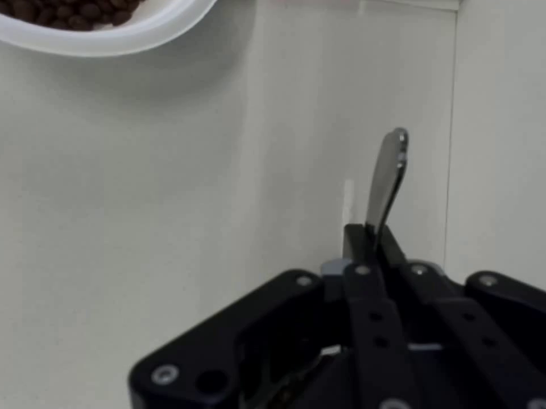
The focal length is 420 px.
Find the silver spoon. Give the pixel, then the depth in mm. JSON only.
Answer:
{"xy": [385, 179], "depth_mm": 149}

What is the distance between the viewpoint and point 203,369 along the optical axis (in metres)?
0.087

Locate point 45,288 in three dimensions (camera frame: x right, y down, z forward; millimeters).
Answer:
(-104, 38, 195)

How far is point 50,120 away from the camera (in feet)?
0.652

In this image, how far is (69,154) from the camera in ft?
0.665

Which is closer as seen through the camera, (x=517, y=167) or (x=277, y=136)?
(x=277, y=136)

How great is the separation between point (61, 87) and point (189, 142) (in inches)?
2.61

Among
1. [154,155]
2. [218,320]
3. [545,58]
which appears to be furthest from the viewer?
[545,58]

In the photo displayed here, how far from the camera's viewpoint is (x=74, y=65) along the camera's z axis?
0.673 feet

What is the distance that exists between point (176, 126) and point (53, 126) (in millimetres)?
59

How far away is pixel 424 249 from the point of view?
1.104ft

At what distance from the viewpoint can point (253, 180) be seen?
25.5 centimetres

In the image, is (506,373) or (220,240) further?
(220,240)

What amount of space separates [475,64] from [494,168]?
0.309 ft

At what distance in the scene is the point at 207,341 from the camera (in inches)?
3.76

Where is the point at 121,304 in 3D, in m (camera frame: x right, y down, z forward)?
(-0.076, 0.050, 0.212)

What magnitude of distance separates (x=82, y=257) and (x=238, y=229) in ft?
0.277

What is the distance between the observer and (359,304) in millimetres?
101
